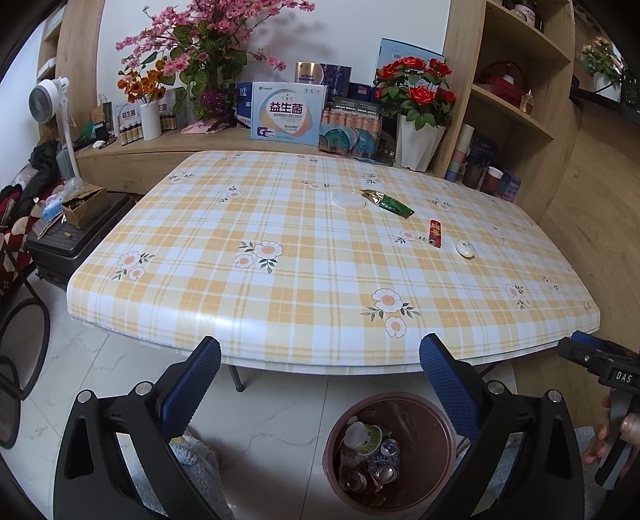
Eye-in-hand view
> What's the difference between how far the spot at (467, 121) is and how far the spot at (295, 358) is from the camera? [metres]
about 0.576 m
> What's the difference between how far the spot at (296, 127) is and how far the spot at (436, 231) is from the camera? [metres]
about 0.374 m
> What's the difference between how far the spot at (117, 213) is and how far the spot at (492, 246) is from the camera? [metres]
about 0.316 m
